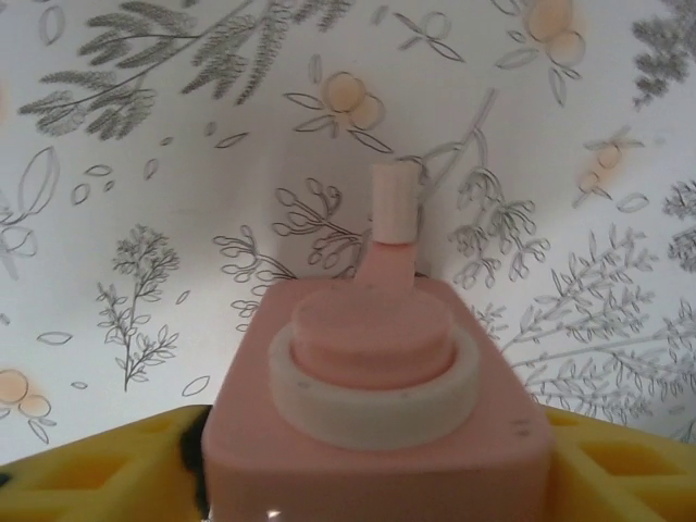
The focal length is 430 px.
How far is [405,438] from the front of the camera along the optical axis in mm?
62

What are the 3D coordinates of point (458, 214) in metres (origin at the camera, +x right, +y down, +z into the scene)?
(0.032, -0.014, 0.127)

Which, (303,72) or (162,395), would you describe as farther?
(162,395)

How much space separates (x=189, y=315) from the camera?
13.1 cm

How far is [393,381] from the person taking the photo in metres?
0.064

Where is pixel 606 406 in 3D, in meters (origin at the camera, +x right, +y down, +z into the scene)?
(0.092, 0.053, 0.152)

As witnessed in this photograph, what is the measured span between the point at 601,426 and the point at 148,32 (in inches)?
5.31

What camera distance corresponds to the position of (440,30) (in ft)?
0.366

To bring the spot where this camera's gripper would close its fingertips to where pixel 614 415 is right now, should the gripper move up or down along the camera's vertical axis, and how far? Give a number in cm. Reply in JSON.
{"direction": "down", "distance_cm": 2.1}

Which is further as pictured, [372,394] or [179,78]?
[179,78]

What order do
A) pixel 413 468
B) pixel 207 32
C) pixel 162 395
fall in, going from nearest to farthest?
pixel 413 468
pixel 207 32
pixel 162 395

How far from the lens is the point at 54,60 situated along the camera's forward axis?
0.108 meters

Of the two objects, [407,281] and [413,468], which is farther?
[407,281]

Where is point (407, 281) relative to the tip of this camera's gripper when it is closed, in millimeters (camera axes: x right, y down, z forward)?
(14, -30, 18)

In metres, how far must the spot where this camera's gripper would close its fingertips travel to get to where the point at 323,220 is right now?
0.058

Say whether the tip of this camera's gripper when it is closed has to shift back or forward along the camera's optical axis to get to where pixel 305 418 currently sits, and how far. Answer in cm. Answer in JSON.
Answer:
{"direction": "back", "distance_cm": 2.9}

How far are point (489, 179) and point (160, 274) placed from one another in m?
0.102

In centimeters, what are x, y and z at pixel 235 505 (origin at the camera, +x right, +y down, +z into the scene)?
(-1.7, 3.6, 6.2)

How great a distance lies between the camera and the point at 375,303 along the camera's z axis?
76 mm

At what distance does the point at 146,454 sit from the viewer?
0.069 metres

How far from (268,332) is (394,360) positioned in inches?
1.61

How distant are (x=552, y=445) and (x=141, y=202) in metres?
0.116

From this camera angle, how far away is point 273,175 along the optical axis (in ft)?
0.394

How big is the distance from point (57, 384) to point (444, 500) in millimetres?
131

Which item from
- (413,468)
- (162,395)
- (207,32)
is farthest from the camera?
(162,395)

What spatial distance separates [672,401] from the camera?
154 mm

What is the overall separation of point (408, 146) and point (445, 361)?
71 mm
